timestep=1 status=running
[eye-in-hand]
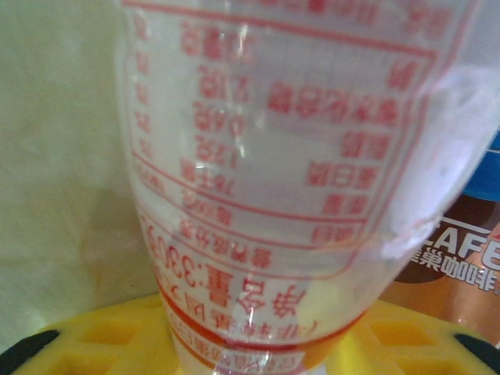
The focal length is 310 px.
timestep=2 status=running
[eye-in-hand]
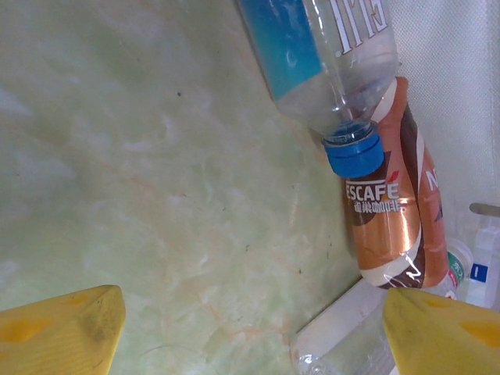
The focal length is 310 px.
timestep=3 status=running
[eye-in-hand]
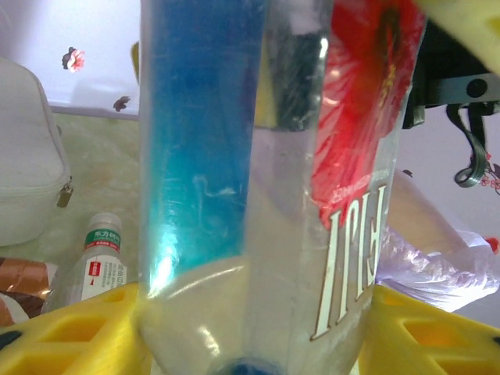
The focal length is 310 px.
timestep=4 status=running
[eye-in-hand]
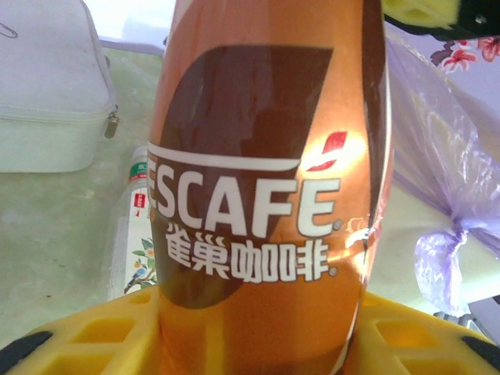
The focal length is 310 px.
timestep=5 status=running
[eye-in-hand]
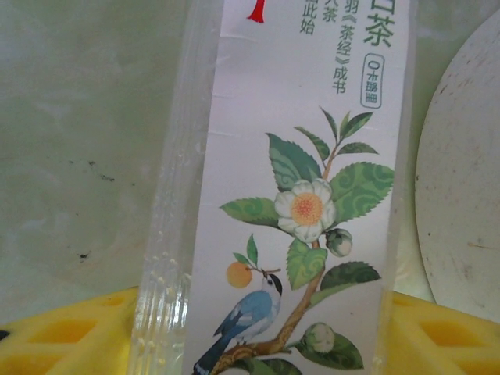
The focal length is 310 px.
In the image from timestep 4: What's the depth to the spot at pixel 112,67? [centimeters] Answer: about 51.8 centimeters
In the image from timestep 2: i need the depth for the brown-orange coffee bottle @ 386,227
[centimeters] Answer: about 19.1 centimeters
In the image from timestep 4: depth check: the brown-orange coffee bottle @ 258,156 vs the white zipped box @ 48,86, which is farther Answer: the white zipped box
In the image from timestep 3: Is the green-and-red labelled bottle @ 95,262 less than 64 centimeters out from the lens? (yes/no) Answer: yes
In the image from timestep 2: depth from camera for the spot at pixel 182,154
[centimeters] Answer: about 14.3 centimeters
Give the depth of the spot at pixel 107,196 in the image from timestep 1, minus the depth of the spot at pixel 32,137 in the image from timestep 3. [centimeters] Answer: -29.4 centimeters
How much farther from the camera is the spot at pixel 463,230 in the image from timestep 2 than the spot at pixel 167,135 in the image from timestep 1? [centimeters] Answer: 36.6 centimeters
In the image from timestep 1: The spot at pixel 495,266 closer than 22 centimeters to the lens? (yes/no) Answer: yes
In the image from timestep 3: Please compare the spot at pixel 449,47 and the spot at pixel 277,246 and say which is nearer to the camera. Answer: the spot at pixel 277,246
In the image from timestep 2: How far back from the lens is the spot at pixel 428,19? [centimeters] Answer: about 18.5 centimeters
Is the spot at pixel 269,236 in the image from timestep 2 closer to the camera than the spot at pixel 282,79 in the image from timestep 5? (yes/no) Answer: no
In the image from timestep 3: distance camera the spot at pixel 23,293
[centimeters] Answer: about 26.4 centimeters
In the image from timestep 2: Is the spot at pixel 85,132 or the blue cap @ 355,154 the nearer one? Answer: the spot at pixel 85,132
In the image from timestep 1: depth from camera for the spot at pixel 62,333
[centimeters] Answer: about 6.4 centimeters
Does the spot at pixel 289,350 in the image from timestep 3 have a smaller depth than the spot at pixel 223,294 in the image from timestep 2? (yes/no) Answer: yes
